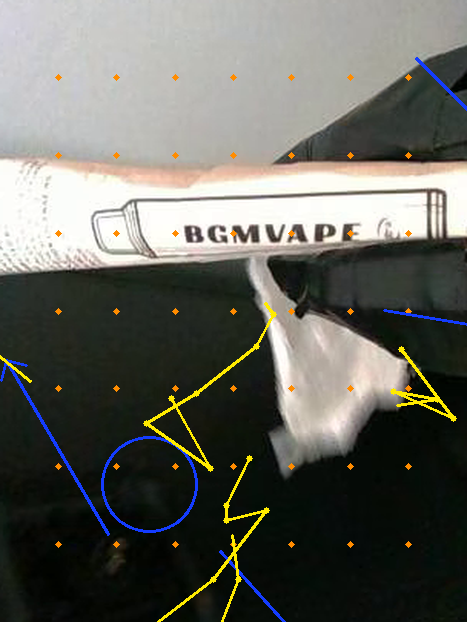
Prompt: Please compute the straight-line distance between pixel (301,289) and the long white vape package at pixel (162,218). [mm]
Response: around 20 millimeters

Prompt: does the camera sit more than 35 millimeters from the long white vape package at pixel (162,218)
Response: yes

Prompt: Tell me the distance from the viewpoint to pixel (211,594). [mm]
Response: around 279 millimeters

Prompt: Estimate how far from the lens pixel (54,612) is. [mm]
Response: around 232 millimeters

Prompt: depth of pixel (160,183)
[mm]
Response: around 77 millimeters

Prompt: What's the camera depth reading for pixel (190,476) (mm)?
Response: around 336 millimeters

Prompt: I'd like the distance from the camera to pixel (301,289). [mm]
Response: around 81 millimeters

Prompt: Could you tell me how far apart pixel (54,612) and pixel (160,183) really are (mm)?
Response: around 208 millimeters

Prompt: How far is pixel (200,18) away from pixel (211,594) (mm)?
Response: around 371 millimeters

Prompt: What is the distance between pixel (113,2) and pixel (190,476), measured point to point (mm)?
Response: around 300 millimeters

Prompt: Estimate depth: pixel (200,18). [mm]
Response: around 439 millimeters

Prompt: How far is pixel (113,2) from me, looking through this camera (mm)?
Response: around 398 millimeters

